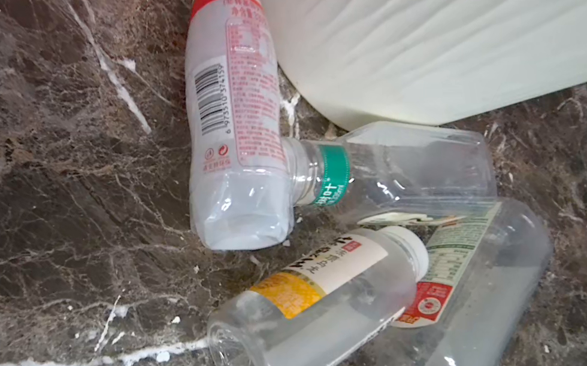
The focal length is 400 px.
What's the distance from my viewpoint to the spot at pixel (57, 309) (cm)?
Somewhere near 18 cm.

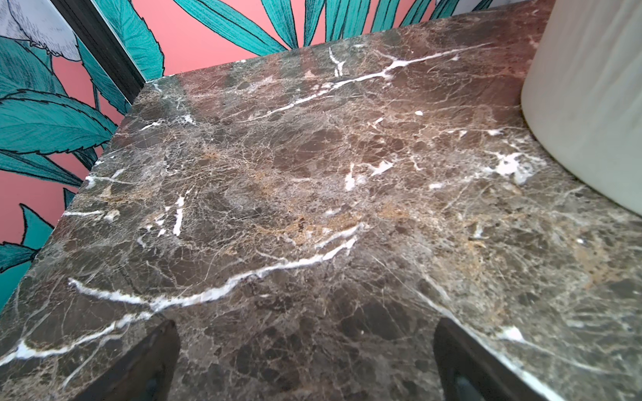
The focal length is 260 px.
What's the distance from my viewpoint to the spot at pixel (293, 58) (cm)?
Somewhere near 34 cm.

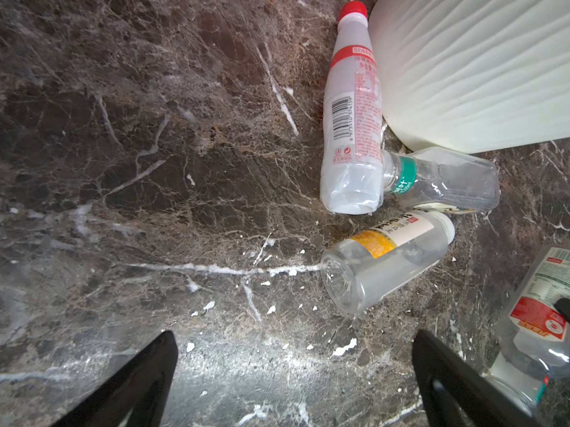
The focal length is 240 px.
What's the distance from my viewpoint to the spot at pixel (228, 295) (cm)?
Somewhere near 20 cm.

